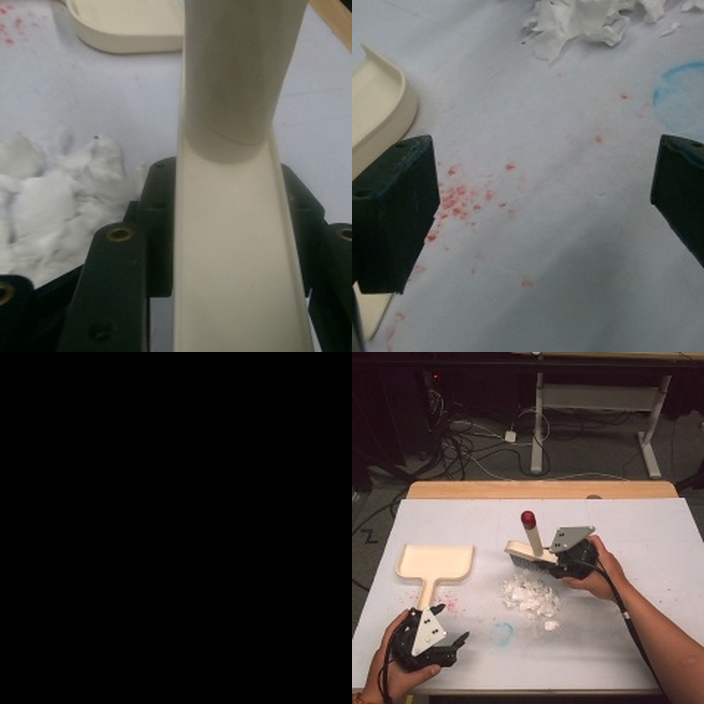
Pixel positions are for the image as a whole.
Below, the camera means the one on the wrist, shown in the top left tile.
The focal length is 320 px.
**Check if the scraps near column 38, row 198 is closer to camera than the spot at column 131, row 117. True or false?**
True.

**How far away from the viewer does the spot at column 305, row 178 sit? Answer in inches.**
It's 8.5 inches away.

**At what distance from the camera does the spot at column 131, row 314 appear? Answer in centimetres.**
I'd say 5.3 centimetres.

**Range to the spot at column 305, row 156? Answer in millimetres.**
I'd say 227 millimetres.

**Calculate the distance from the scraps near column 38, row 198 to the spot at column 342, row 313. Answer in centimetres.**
About 15.3 centimetres, straight-line.

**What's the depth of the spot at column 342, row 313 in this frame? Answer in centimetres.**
That's 6.1 centimetres.

